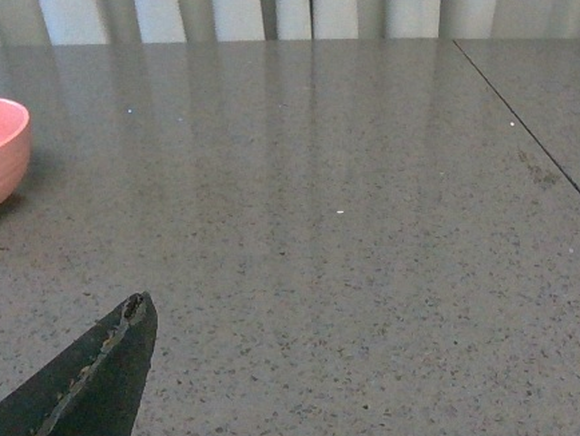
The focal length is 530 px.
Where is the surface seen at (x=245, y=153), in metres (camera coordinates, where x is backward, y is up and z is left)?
(-0.424, 0.052, 0.035)

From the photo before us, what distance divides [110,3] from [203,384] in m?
0.620

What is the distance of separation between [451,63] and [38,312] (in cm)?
50.5

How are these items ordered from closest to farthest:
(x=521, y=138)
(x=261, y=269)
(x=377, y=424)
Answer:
(x=377, y=424), (x=261, y=269), (x=521, y=138)

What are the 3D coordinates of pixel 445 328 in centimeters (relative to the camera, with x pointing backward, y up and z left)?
(-25.7, -5.3, -7.5)

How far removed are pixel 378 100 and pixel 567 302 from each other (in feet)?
0.971

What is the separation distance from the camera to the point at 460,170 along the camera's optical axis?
39.0 centimetres

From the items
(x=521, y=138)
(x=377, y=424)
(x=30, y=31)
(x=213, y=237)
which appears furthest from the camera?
(x=30, y=31)

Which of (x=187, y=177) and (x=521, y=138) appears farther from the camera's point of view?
(x=521, y=138)

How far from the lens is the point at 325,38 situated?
0.694m

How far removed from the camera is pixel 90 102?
0.528 metres

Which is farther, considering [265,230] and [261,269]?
[265,230]

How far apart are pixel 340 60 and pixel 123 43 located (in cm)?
29.0

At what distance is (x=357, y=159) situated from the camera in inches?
16.02

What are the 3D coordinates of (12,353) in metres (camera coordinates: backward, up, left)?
(-0.255, -0.063, 0.128)

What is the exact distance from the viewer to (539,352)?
242 mm

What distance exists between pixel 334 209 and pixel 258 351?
12.7 cm

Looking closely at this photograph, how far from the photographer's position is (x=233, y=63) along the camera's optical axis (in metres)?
0.615

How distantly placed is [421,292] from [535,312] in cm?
5.6

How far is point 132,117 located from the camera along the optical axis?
492mm

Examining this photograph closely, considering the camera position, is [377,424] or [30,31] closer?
[377,424]

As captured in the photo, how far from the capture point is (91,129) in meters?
0.474

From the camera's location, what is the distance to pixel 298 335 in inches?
10.14
